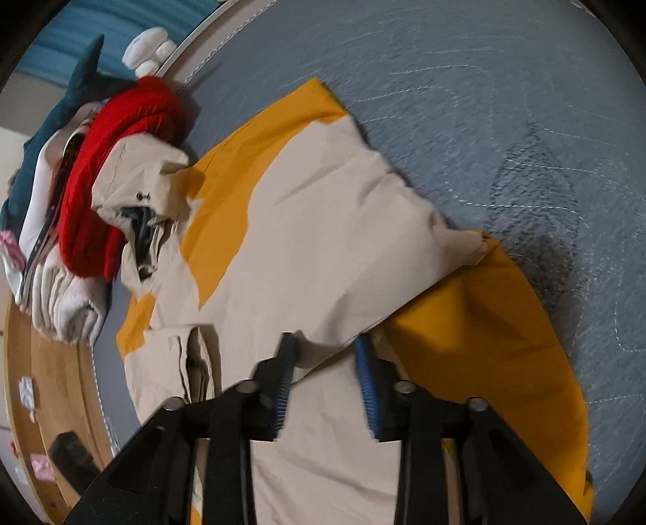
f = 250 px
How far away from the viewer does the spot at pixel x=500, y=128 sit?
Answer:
125 millimeters
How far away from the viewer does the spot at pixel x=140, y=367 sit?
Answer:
303 millimeters
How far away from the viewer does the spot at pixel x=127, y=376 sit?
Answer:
326 millimeters
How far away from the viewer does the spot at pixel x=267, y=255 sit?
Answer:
176 millimeters
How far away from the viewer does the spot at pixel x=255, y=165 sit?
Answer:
219 millimeters
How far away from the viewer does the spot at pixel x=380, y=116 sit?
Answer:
181 millimeters
